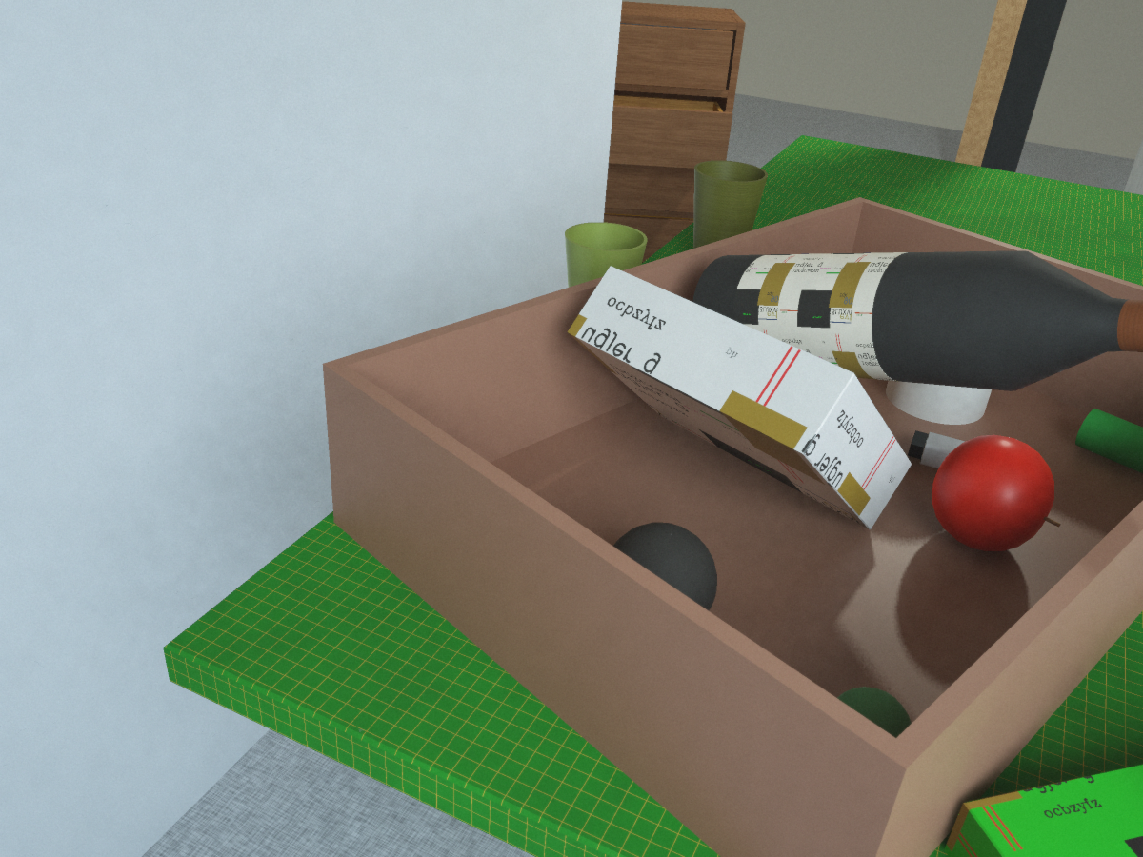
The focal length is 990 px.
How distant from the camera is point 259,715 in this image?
544 millimetres

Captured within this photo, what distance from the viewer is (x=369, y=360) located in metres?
0.613

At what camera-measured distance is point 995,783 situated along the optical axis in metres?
0.511

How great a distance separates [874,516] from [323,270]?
737 mm

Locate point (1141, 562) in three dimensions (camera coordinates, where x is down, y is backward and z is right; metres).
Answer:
(0.074, -0.550, 0.317)

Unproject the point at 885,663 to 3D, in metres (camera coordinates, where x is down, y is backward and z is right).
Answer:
(0.137, -0.578, 0.183)

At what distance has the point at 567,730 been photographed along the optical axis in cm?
52.2

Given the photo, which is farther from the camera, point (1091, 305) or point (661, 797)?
point (1091, 305)

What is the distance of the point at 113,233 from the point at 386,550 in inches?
18.22

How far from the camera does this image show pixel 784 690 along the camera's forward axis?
396 millimetres

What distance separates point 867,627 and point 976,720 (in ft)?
0.619

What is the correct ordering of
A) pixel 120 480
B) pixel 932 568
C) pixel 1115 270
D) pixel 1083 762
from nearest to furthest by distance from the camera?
pixel 1083 762 → pixel 932 568 → pixel 120 480 → pixel 1115 270

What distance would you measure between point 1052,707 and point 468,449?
35.0cm

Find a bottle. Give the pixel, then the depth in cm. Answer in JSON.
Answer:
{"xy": [926, 313], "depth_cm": 62.1}

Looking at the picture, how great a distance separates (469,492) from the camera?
0.525 meters

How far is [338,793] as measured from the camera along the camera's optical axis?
125.5 cm

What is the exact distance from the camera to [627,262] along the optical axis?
888mm

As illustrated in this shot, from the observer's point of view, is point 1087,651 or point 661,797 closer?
point 661,797

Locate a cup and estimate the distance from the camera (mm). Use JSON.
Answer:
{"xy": [725, 199], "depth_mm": 1055}
